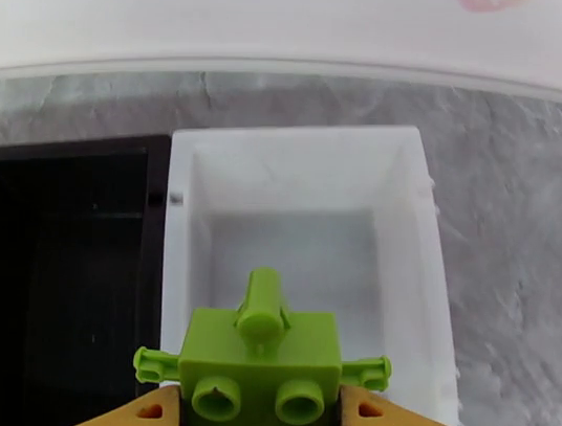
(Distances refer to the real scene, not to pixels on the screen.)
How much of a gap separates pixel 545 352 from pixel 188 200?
24.2 cm

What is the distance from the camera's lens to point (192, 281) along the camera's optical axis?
0.648 ft

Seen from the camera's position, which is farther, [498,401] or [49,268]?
[49,268]

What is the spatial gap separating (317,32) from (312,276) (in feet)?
0.598

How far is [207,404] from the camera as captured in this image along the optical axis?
78 mm

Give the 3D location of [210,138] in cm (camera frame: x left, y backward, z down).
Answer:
(3.3, -20.3, -3.5)

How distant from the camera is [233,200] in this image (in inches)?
9.69

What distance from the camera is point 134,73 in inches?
12.45

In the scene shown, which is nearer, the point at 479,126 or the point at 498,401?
the point at 498,401

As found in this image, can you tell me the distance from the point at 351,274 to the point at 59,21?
11.62 inches

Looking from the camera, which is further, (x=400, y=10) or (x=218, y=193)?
(x=400, y=10)

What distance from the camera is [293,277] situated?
0.254 m

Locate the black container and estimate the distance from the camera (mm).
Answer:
(55, 288), 250 mm

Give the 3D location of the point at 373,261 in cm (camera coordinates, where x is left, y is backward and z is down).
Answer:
(-5.5, -25.4, 2.8)

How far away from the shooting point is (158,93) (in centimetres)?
30.8

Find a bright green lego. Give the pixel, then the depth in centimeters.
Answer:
[259,394], 7.8 centimeters

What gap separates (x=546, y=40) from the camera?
288mm

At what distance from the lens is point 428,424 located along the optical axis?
0.239 ft

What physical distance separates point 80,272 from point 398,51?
0.933ft
